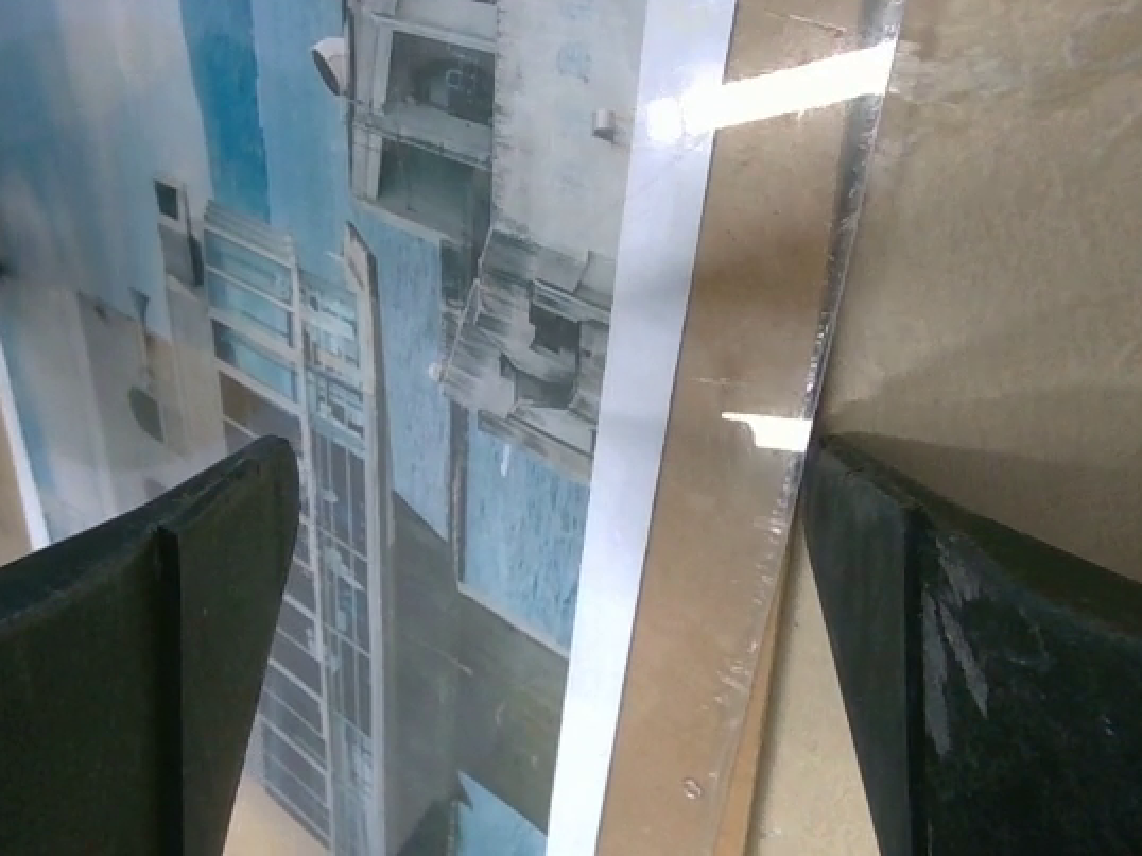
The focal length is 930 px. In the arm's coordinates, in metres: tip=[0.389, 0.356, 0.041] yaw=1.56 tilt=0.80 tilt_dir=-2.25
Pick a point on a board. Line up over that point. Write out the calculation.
Board: at (737, 366)
Where the gripper would land: (638, 399)
Error right in the picture: about 0.018 m
Error up in the picture: about 0.012 m
Picture right, in the arm's axes = (cos(yaw), sin(yaw)) = (cos(1.56), sin(1.56)) = (0.011, 1.000)
Picture up, in the arm's axes = (-sin(yaw), cos(yaw)) = (-1.000, 0.011)
Move = error right * picture right + error up * picture up = 0.018 * (0.011, 1.000) + 0.012 * (-1.000, 0.011) = (-0.012, 0.018) m
Goal = tip + move = (0.389, 0.356) + (-0.012, 0.018) = (0.377, 0.374) m
Distance to move = sqrt((-0.012)^2 + 0.018^2) = 0.022 m
Lined up before moving (within 0.02 m)? 0.022 >= 0.02, so no
